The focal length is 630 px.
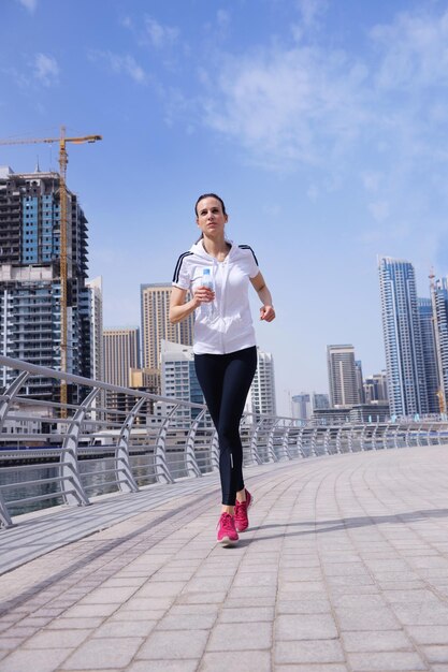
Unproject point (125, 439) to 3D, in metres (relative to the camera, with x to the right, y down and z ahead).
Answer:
(-1.21, 1.27, 7.73)

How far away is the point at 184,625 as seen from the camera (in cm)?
215

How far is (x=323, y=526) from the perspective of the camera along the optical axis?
4387mm

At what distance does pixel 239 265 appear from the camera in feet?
13.5

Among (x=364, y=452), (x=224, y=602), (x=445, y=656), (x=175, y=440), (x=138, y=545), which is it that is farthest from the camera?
(x=364, y=452)

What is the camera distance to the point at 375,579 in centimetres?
272

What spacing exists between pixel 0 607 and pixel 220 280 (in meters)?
2.25

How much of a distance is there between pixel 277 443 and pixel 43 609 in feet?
47.7

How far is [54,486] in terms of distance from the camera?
16.5 metres

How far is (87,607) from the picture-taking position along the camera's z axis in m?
2.47

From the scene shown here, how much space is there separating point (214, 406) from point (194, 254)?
990mm

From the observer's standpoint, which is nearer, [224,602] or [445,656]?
[445,656]

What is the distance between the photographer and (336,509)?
541cm

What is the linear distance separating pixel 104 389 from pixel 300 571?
3.87 m

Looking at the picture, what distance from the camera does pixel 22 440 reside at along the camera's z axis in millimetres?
5074

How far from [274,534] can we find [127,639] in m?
2.20

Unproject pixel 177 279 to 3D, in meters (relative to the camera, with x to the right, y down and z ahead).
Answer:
(-0.30, -0.37, 4.11)

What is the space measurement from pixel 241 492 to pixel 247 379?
0.74m

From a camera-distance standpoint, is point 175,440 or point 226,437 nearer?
point 226,437

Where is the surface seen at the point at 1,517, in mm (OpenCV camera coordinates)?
(-1646, 1348, 4684)

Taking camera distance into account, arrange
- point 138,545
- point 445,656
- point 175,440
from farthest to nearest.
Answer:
point 175,440 → point 138,545 → point 445,656

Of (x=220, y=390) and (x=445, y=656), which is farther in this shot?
(x=220, y=390)

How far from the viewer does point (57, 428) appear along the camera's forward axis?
7.59 m
